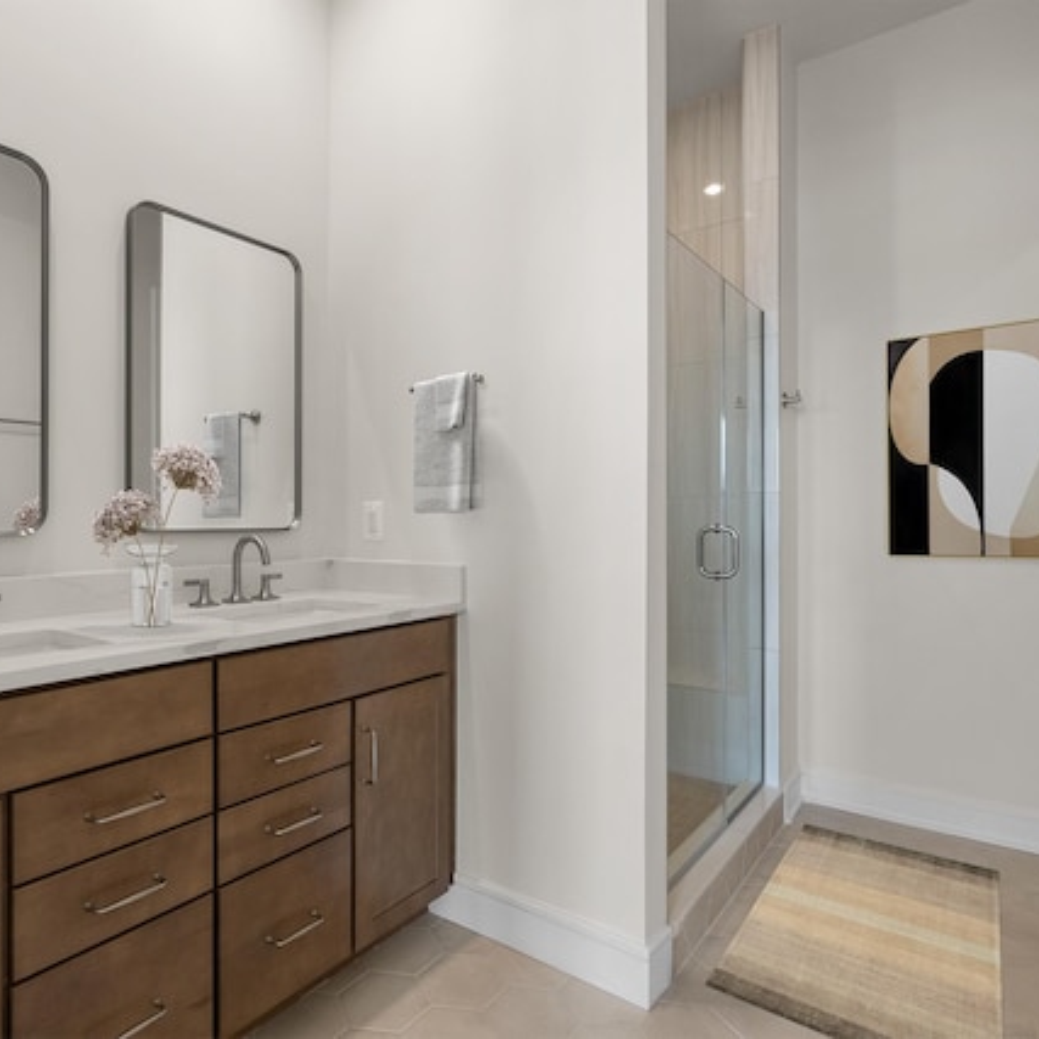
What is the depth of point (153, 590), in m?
1.68
